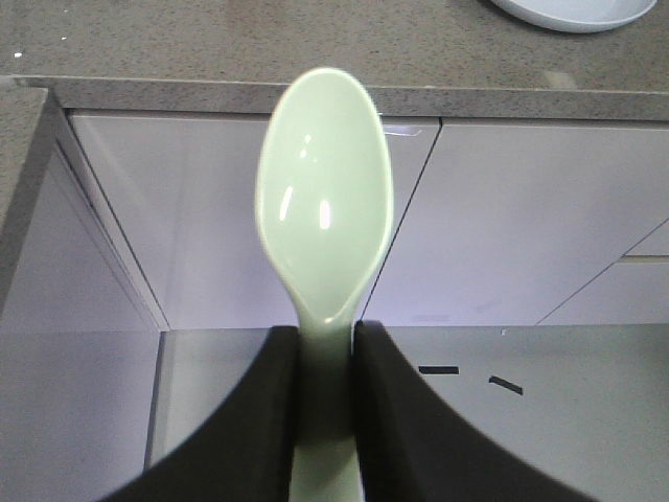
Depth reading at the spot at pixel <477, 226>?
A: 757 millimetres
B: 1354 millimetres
A
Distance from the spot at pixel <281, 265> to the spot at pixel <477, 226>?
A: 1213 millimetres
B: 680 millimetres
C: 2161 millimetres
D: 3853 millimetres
B
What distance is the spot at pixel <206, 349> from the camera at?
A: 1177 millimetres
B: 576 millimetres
A
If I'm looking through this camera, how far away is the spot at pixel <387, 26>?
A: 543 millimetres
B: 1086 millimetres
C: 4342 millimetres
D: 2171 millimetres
A
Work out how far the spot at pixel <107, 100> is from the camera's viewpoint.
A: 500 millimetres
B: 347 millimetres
A
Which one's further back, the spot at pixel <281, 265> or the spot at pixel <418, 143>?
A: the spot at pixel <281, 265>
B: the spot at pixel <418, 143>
B
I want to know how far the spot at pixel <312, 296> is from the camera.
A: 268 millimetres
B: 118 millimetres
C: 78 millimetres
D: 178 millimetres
B
